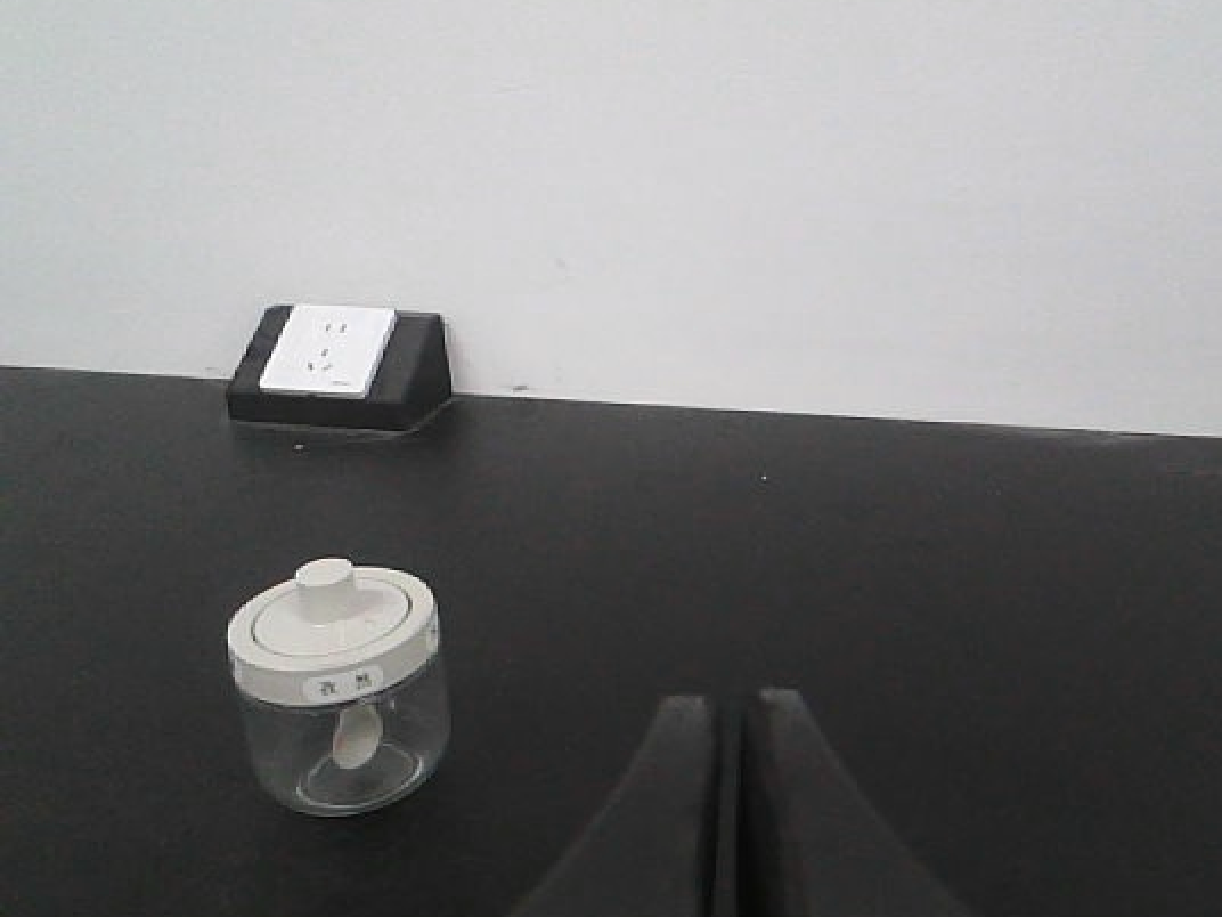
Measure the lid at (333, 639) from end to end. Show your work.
Physical size: about 6.0 cm
Opposite edges: (319, 559), (345, 701)
Size in pixels = sqrt((345 - 319)^2 + (701 - 559)^2) = 144 px
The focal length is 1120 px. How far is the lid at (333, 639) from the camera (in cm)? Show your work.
Distance from the camera = focal length * physical size / size in pixels = 1120 * 6.0 / 144 = 46.7 cm
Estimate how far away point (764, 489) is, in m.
0.75
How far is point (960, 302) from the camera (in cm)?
82.7
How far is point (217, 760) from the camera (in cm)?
50.2
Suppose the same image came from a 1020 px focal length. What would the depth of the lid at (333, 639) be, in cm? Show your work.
Distance from the camera = focal length * physical size / size in pixels = 1020 * 6.0 / 144 = 42.5 cm
